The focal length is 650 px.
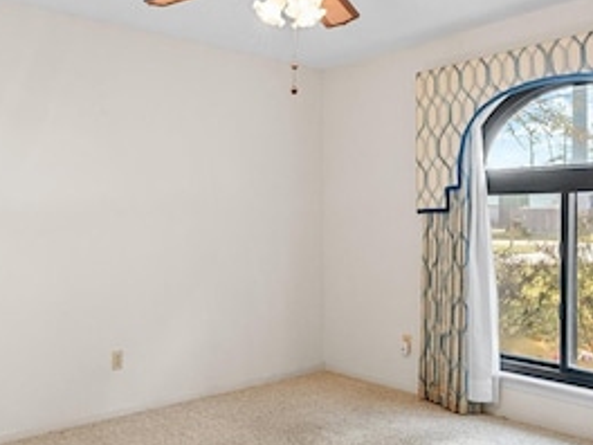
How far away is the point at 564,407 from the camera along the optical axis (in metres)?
3.66

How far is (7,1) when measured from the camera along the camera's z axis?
3156 mm

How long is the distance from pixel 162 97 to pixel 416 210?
1717mm

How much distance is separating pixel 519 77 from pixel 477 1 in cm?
50

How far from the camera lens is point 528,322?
403cm

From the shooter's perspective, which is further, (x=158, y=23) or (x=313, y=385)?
(x=313, y=385)

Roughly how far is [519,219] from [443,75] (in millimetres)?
963

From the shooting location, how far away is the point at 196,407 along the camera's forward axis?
3.86 meters

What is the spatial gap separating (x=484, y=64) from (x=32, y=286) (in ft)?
9.06

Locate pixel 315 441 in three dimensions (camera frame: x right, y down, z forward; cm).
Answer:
(8, 111, 336)

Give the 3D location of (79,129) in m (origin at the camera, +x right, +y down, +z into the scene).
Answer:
(-1.20, -0.51, 3.47)

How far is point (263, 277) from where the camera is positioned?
4.45m

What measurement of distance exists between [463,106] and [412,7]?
2.39 ft

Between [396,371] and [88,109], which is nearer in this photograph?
[88,109]

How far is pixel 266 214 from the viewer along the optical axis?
4.47 metres

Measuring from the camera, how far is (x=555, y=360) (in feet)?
12.8

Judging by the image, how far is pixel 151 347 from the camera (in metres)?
3.82

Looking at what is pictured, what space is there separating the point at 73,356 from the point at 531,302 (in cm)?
265

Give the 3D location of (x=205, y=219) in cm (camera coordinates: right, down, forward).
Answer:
(-59, -2, 411)

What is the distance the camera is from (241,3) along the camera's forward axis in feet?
11.0

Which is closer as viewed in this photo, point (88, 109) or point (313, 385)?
point (88, 109)
